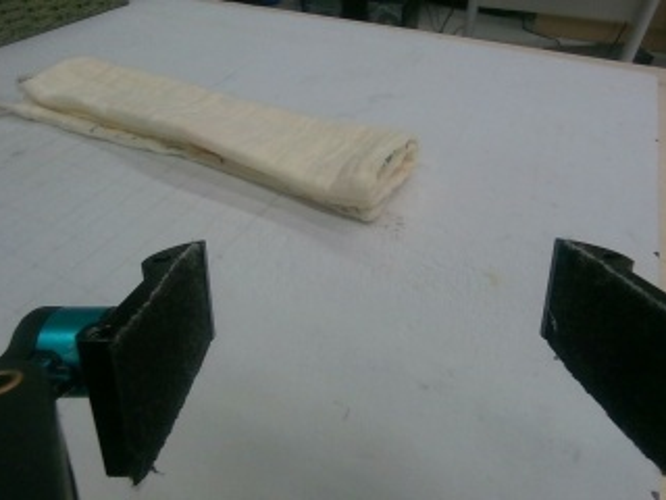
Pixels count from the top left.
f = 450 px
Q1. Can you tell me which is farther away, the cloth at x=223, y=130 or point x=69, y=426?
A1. The cloth at x=223, y=130

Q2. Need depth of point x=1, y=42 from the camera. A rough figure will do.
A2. 450 mm

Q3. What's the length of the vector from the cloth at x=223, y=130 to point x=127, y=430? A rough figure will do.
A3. 235 mm

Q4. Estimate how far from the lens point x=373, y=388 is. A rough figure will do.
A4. 175 mm

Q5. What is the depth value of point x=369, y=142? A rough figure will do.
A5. 264 mm

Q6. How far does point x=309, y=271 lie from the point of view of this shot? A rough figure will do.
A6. 220 mm

